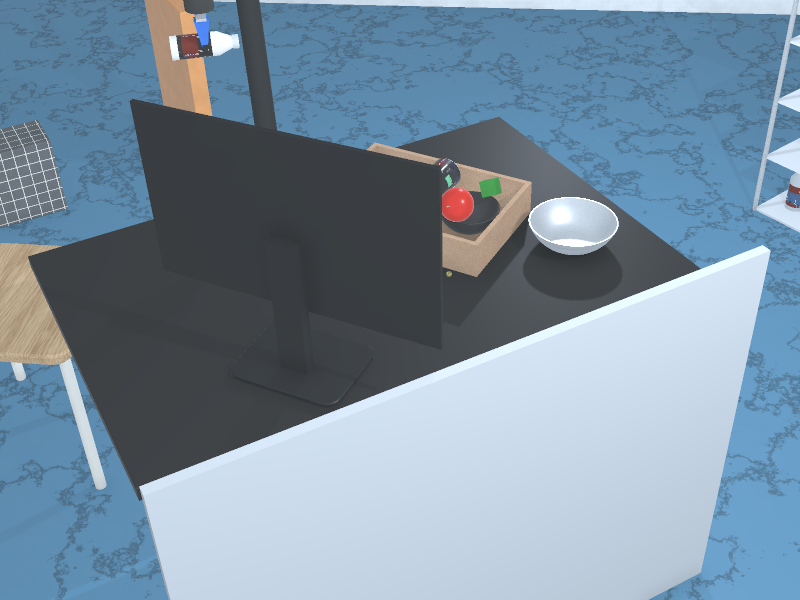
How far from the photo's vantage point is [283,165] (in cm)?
167.5

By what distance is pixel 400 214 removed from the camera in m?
1.626

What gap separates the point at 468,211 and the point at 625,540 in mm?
762

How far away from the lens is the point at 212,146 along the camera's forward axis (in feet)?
5.644

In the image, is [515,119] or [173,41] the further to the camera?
[515,119]

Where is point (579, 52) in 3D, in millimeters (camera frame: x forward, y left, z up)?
(4717, -784, 1080)

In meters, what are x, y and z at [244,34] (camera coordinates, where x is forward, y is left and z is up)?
(2.037, 0.293, 0.500)

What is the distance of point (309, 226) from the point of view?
1725mm

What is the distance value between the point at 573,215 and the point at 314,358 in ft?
2.183

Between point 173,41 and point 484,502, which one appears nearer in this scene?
point 484,502

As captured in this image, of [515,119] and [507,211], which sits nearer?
[507,211]

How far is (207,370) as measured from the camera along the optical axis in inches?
75.97

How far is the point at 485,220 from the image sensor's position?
2.265 meters

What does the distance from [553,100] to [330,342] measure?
267.0 cm

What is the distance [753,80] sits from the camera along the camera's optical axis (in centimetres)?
445.4

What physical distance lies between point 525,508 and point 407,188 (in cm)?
72.8

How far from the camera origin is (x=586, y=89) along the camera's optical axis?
443.8 centimetres
